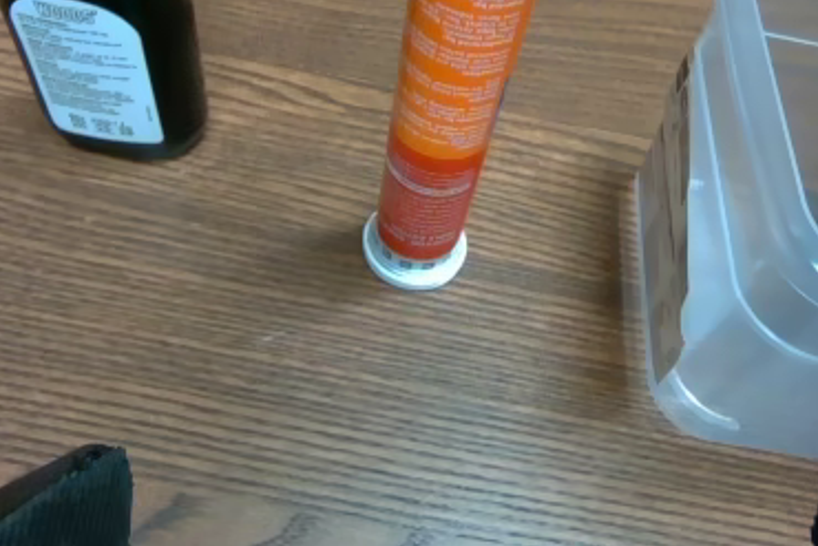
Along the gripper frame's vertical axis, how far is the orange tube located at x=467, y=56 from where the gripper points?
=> 3.8 centimeters up
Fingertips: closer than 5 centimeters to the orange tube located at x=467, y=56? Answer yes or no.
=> No
